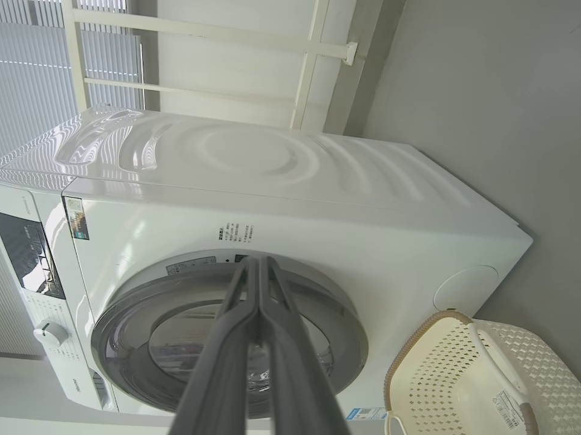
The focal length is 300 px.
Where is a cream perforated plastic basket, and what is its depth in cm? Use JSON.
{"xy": [479, 379], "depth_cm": 54.8}
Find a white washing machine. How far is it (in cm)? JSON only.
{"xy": [145, 195], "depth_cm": 40.1}
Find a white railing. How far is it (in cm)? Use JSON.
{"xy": [310, 46], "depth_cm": 109.8}
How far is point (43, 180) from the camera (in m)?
0.398
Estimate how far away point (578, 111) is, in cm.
41.0
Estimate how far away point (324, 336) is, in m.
0.506
